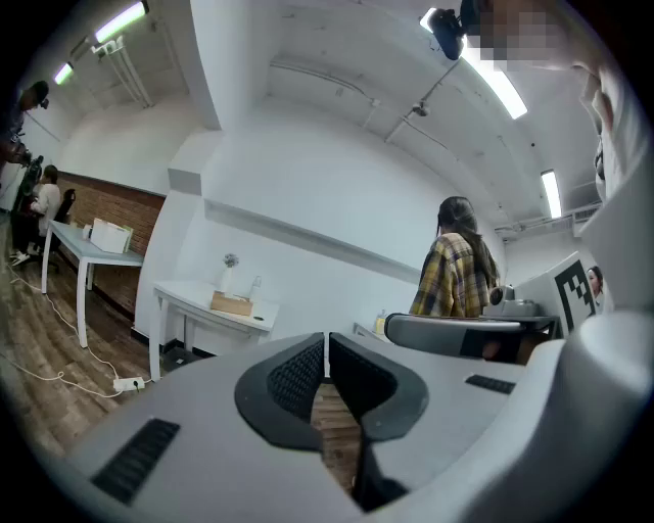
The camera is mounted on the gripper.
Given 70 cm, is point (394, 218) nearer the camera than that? No.
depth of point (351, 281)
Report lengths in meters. Roughly 1.522 m.
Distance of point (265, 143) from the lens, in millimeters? Roughly 1277 mm.
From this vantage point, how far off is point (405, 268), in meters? Roughly 1.626 m.
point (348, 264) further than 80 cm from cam Yes.
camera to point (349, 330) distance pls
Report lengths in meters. Roughly 1.477 m.
